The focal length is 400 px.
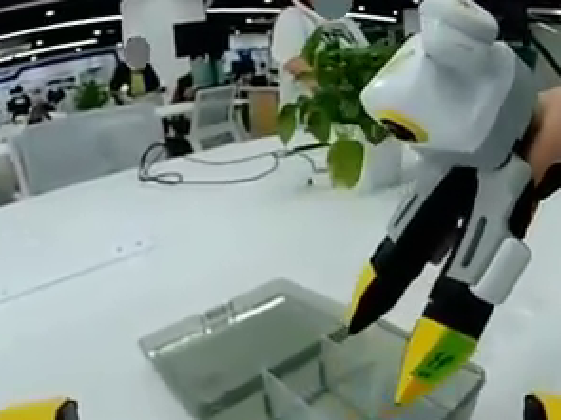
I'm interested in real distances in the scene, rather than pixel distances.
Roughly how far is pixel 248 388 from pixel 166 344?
0.102m

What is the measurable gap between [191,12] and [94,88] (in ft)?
9.776

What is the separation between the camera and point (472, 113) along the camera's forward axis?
6.38 inches

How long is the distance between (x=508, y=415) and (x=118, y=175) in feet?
3.561

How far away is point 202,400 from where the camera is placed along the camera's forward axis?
0.840 ft

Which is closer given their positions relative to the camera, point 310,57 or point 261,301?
point 261,301

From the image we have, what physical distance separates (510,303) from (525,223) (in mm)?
255

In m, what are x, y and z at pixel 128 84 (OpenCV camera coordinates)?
(-1.579, -1.307, 3.812)

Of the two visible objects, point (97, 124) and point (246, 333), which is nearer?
point (246, 333)

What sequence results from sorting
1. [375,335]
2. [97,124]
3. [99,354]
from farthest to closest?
[97,124] → [99,354] → [375,335]

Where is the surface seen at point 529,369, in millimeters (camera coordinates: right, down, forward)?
(214, 136, 277)

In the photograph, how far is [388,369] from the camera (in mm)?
308

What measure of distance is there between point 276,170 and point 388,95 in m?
0.785

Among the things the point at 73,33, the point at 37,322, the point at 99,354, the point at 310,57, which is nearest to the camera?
the point at 99,354

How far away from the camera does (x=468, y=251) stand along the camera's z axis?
0.176m

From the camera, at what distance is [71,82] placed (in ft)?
18.065

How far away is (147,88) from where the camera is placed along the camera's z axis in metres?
3.947

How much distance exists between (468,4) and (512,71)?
3.7 centimetres

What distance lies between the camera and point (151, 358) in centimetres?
30.3

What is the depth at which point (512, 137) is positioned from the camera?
0.164m

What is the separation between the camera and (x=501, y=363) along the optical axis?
29.2 centimetres

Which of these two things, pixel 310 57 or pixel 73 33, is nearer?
pixel 310 57

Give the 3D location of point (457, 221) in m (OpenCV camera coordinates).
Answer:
(0.107, 0.006, 0.226)
